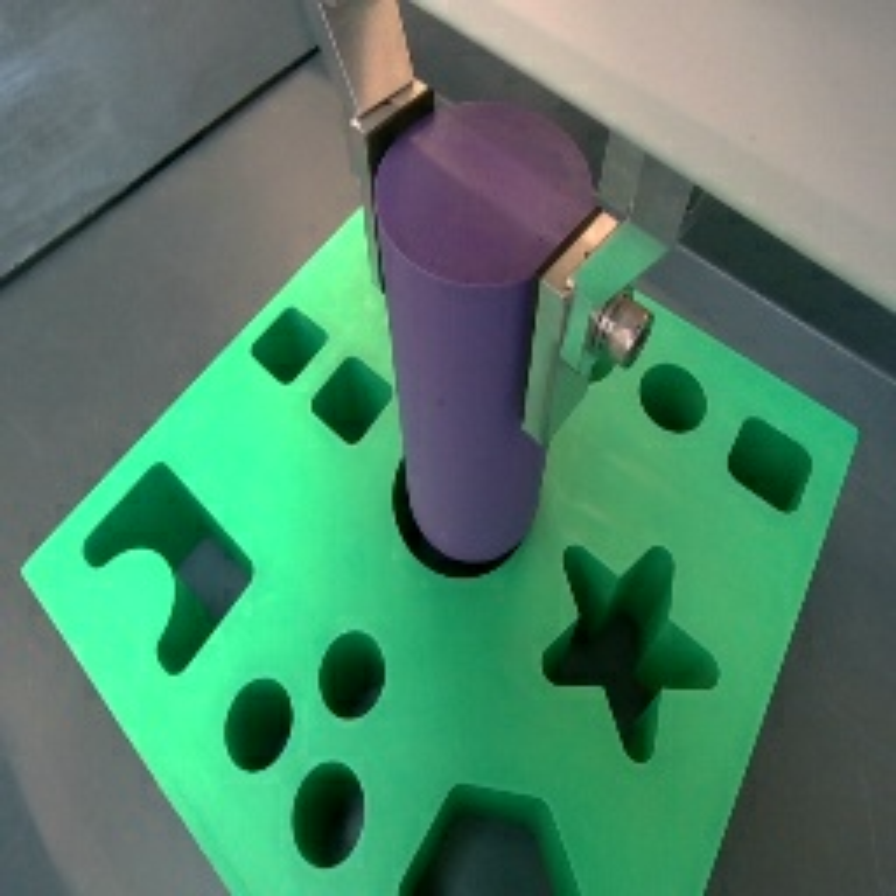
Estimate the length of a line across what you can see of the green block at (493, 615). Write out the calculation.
Actual size ≈ 24.6 cm
Edge pixels: (103, 483), (766, 707)
Size in the image = √((766 - 103)² + (707 - 483)²) = 700 px
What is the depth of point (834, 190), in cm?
6.4
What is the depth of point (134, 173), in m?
0.378
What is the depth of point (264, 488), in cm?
21.2
